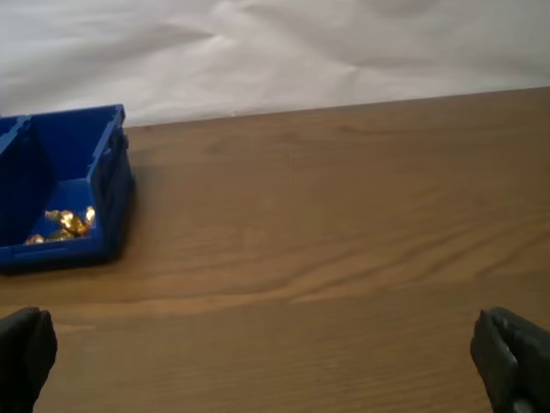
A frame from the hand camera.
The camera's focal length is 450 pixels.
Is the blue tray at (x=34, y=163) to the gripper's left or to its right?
Left

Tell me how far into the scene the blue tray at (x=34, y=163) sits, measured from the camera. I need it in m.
0.441m

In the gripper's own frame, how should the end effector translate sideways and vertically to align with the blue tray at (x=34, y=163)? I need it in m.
Left by 0.237m, then down by 0.130m

